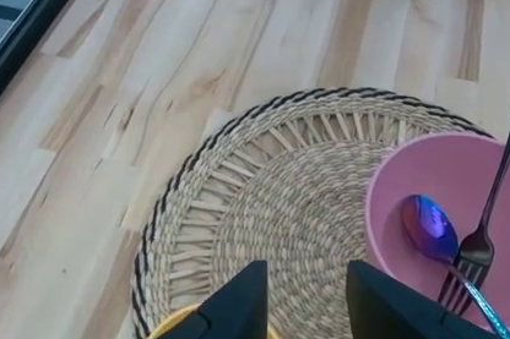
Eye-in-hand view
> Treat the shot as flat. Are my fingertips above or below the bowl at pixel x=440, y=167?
below
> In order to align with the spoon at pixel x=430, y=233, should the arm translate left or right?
right
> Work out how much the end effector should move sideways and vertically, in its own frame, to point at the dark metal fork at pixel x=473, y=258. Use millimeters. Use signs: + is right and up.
141, -80
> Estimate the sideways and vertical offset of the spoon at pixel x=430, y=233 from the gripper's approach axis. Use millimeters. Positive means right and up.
112, -65
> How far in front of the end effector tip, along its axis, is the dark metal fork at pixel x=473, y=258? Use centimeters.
17
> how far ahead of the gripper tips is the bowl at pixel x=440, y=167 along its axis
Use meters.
0.22
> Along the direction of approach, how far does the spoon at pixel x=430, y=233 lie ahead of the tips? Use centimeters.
19
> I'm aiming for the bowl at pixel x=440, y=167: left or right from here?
right
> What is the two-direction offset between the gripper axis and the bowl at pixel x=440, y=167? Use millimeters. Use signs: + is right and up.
127, -21
